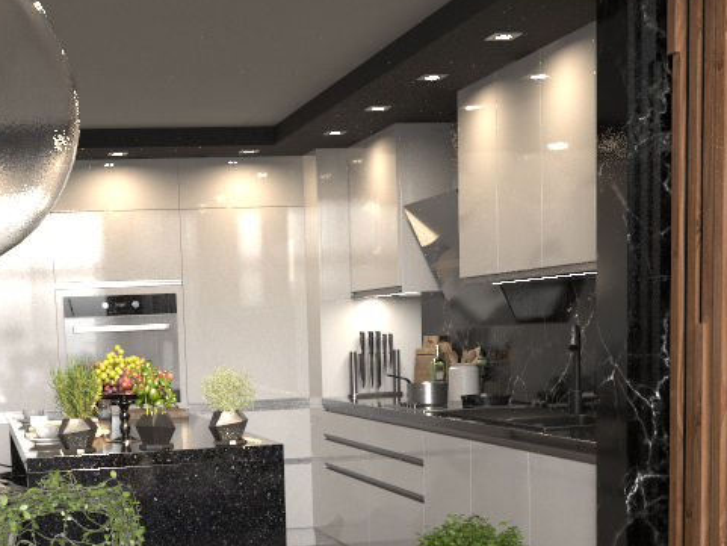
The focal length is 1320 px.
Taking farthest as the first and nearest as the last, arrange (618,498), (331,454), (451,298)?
(331,454), (451,298), (618,498)

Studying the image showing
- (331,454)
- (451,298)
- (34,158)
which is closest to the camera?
(34,158)

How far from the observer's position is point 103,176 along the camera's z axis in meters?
7.62

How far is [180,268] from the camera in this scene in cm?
772

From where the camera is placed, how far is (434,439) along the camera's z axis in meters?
5.82

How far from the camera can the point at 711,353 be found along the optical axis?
3934mm

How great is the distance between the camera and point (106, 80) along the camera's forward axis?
5.88 metres

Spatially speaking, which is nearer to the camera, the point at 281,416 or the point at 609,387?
the point at 609,387

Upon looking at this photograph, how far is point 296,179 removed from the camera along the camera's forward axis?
794 cm

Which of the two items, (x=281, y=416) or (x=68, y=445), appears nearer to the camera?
(x=68, y=445)

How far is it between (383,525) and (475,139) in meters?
1.94

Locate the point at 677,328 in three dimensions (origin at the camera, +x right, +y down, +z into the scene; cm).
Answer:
(92, 18, 410)

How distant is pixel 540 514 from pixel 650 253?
3.64 feet

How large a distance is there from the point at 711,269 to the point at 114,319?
4.37 metres

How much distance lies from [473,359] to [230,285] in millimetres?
1675

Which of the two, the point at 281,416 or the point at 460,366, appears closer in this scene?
the point at 460,366

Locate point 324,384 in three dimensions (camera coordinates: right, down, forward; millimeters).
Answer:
(-221, 636, 7626)

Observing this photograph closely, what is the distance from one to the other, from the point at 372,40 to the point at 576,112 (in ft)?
2.99

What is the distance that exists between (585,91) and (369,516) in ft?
8.95

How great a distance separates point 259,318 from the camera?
309 inches

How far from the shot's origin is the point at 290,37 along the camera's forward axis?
526 cm

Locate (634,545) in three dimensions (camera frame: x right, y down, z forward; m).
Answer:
(0.83, 0.84, 4.12)

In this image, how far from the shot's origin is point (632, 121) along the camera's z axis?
4.16 meters
